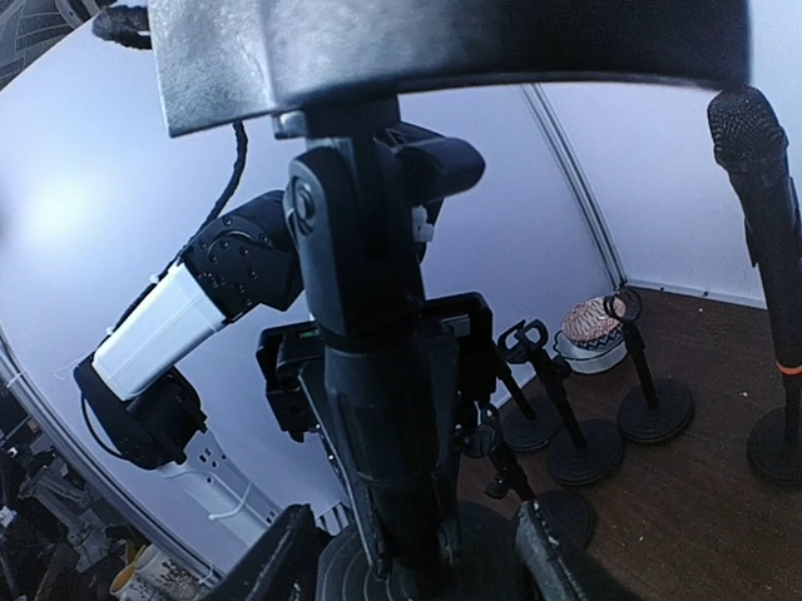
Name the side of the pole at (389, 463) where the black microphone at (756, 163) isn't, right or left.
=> left
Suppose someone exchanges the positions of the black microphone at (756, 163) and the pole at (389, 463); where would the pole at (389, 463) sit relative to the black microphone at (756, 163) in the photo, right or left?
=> right
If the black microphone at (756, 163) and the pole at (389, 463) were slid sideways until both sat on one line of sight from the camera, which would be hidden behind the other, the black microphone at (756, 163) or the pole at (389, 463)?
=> the black microphone
